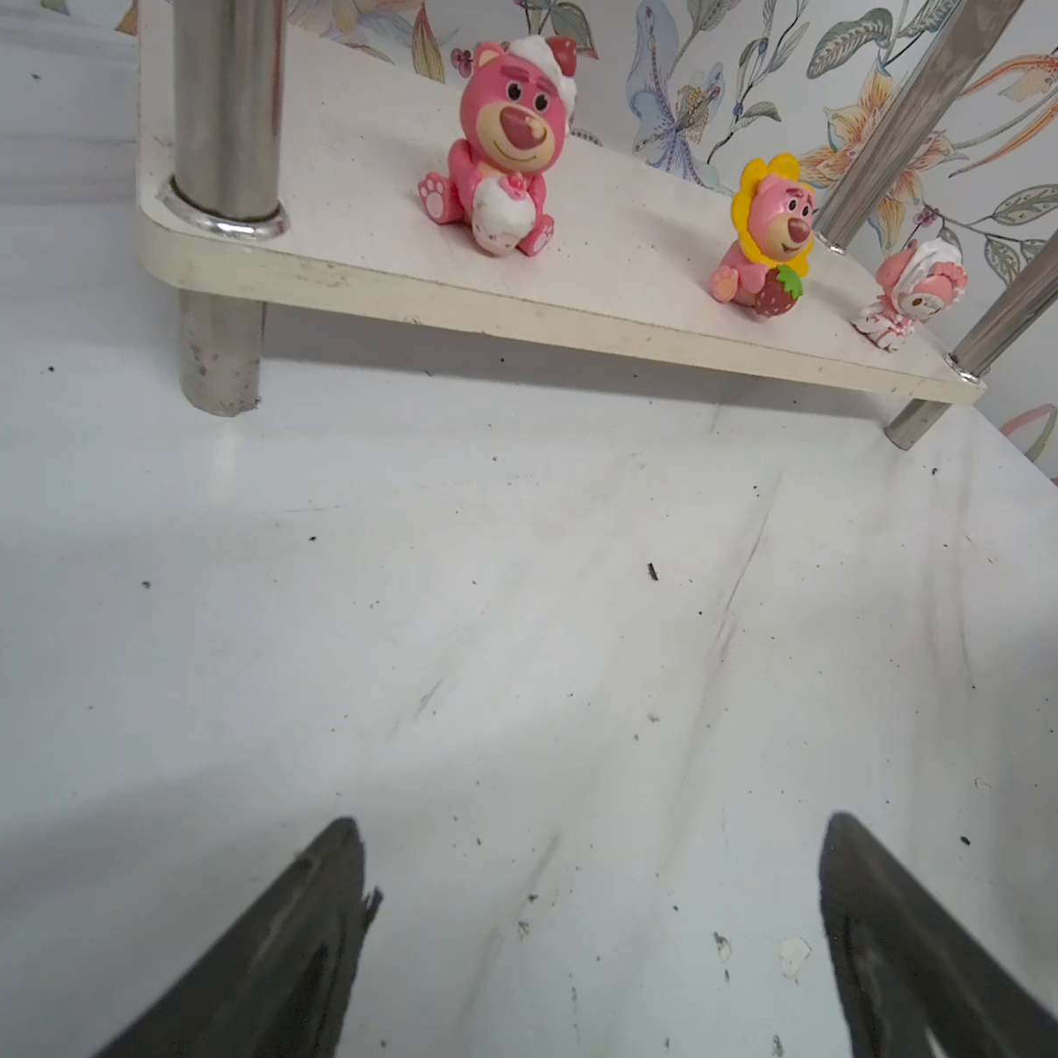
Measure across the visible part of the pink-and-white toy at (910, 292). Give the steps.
True span ≈ 4.2 cm
Endpoints: (885, 262), (929, 316)
Span in the image = √((929 - 885)² + (316 - 262)²) = 70 px
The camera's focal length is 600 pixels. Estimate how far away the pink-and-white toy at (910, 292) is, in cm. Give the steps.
Depth = focal length × true span / span in the image = 600 × 4.2 / 70 = 36.0 cm
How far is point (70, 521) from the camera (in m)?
0.16
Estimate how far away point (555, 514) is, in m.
0.25
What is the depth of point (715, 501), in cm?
30.7
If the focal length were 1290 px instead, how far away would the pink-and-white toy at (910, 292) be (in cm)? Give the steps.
Depth = focal length × true span / span in the image = 1290 × 4.2 / 70 = 77.4 cm
